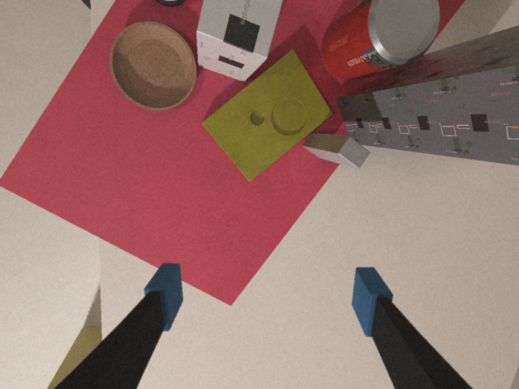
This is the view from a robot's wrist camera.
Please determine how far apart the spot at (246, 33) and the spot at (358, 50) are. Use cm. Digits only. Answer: 13
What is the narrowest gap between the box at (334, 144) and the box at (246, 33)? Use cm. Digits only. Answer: 11
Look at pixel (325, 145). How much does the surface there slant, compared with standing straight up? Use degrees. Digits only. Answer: 0
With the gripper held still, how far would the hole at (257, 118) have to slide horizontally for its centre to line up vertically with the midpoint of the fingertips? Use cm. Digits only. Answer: 8
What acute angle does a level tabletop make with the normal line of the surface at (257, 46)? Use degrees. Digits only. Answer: 90
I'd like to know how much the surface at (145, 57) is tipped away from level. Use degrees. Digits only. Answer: 0
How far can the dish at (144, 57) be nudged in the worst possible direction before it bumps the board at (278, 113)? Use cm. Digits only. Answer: 3
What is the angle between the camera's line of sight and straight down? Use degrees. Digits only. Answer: 19
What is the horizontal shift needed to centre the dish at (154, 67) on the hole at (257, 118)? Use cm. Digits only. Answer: 13
